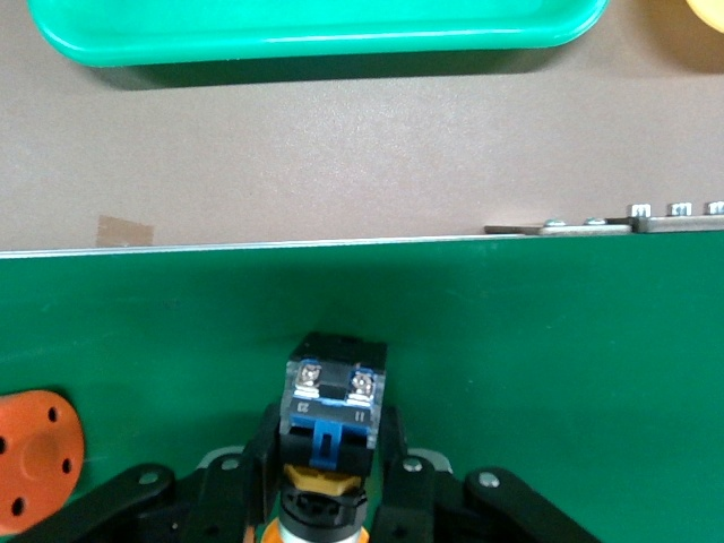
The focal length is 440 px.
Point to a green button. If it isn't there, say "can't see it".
can't see it
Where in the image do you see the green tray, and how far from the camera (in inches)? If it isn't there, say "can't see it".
(x=316, y=28), 8 inches
